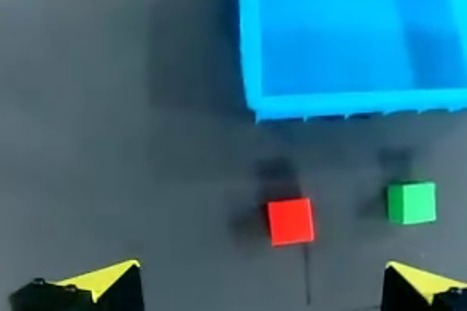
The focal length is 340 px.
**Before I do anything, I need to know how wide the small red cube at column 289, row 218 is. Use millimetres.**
about 29 millimetres

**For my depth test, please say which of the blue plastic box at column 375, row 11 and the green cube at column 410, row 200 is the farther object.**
the blue plastic box

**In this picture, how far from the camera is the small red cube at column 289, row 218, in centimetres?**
about 22.6 centimetres

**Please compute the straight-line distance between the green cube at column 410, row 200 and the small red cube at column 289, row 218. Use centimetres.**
about 9.2 centimetres

